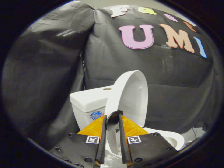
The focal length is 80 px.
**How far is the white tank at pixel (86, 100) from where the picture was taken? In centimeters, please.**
~20.6 cm

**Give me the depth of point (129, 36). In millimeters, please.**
~527 mm

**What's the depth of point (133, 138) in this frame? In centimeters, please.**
~5.9 cm

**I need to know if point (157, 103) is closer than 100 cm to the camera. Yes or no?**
yes

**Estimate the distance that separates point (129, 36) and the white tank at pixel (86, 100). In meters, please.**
~0.658 m

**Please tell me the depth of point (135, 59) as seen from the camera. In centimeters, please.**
~56.3 cm

